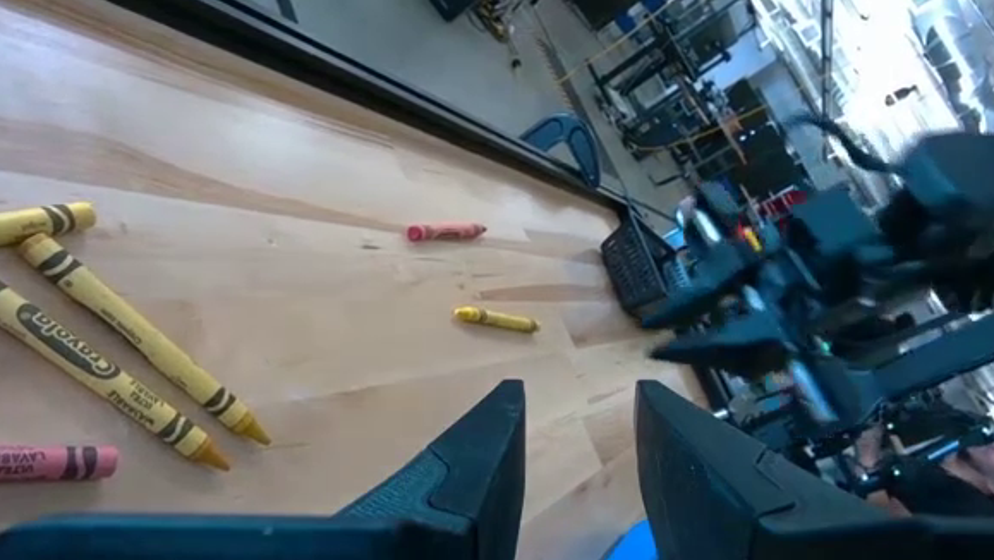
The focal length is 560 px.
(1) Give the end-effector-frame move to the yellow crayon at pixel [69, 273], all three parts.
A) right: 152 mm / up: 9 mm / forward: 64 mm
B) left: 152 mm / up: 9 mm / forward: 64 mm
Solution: B
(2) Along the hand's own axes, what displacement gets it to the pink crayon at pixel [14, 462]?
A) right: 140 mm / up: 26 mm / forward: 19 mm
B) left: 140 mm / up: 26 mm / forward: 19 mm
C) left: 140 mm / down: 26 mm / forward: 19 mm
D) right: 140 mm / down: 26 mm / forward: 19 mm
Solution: C
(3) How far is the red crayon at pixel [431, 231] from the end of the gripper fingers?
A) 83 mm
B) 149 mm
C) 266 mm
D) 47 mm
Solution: C
